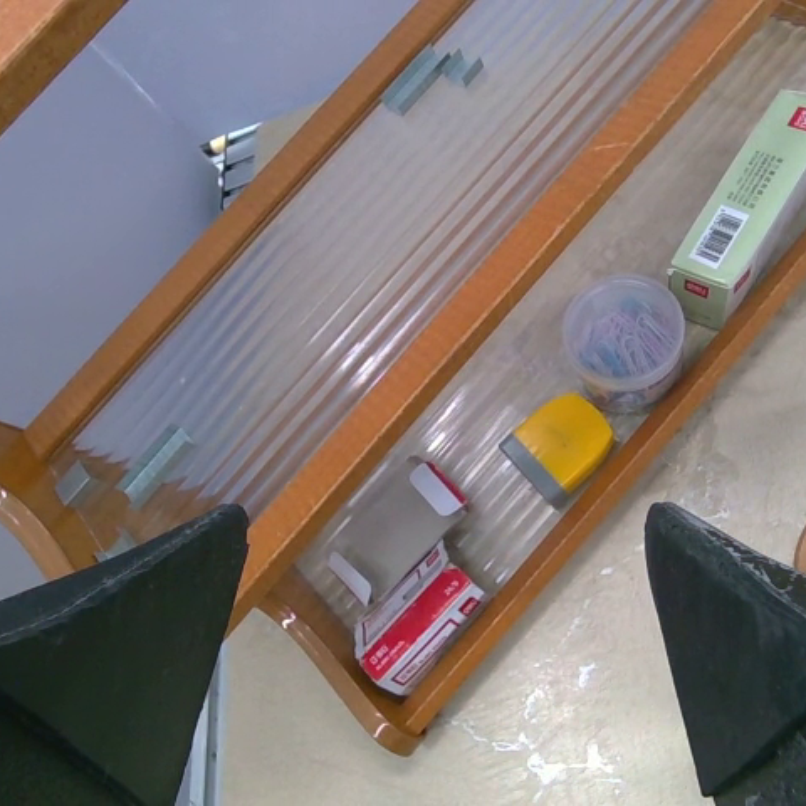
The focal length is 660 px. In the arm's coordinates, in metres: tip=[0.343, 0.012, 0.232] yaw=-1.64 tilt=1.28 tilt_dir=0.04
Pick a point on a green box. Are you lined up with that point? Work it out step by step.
Green box: at (719, 261)
Going straight down, the gripper lands at: (602, 620)
Gap right in the picture ≈ 0.081 m
Gap up in the picture ≈ 0.157 m
Picture right, in the arm's axes = (cos(yaw), sin(yaw)) = (cos(-1.64), sin(-1.64)) = (-0.069, -0.998)
Picture up, in the arm's axes = (-sin(yaw), cos(yaw)) = (0.998, -0.069)
Move = gap right × picture right + gap up × picture up = 0.081 × (-0.069, -0.998) + 0.157 × (0.998, -0.069) = (0.151, -0.092) m
Goal = tip + move = (0.343, 0.012) + (0.151, -0.092) = (0.494, -0.080) m
Length of the move = √(0.151² + (-0.092)²) = 0.177 m
Lined up (within 0.02 m)? 0.177 ≥ 0.02, so no
